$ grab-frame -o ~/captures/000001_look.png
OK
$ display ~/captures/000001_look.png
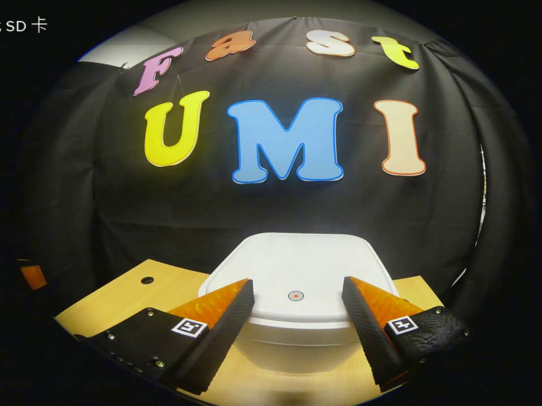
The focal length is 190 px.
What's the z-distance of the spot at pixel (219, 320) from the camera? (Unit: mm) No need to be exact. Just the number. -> 84
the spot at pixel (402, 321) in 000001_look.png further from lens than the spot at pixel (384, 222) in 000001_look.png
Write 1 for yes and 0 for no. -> 0
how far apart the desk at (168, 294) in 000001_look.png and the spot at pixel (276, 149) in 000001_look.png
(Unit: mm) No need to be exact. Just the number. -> 617
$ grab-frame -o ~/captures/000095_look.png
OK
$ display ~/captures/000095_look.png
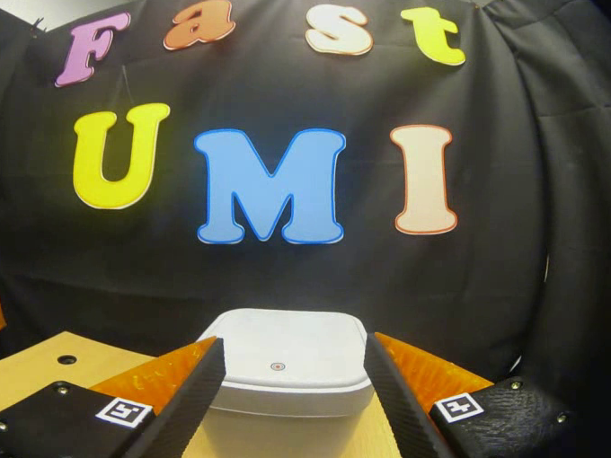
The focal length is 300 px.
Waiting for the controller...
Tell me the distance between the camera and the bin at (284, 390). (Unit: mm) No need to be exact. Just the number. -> 224
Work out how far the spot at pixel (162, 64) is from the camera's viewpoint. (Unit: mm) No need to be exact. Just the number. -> 567
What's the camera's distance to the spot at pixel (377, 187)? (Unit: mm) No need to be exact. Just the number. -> 650
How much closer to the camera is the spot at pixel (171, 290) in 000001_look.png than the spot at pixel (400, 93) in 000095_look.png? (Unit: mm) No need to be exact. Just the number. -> 159
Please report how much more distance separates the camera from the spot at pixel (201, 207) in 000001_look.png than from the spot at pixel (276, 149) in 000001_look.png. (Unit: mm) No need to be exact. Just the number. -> 83
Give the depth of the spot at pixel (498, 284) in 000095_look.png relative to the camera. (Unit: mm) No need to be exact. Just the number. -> 644
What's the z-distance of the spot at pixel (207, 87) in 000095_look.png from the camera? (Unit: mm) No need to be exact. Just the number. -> 591
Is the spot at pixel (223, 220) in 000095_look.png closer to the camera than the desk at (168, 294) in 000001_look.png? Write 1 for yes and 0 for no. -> 0
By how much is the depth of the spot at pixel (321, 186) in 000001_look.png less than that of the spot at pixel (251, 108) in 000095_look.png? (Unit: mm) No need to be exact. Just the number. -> 88
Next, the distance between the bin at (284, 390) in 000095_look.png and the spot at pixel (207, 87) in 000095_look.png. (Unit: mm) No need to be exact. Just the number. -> 702
